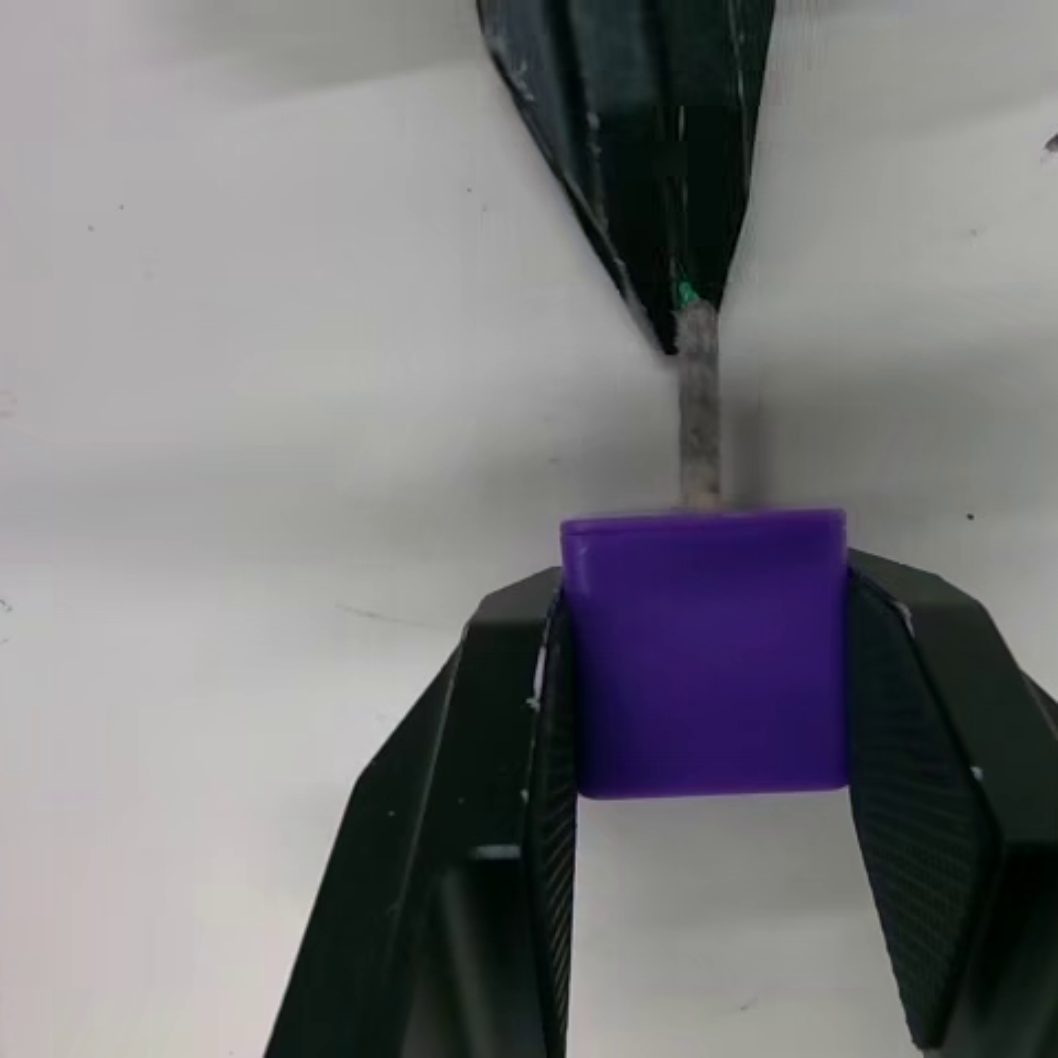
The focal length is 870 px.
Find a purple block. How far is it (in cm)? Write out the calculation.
Position in the image: (706, 651)
Opposite edges: (703, 515), (713, 794)
Size in the image = sqrt((713 - 703)^2 + (794 - 515)^2) = 279 px
True size: about 2.8 cm
Distance from the camera = focal length * true size / size in the image = 870 * 2.8 / 279 = 8.7 cm
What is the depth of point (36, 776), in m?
0.11
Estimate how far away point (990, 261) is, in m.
0.12
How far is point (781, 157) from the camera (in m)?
0.11
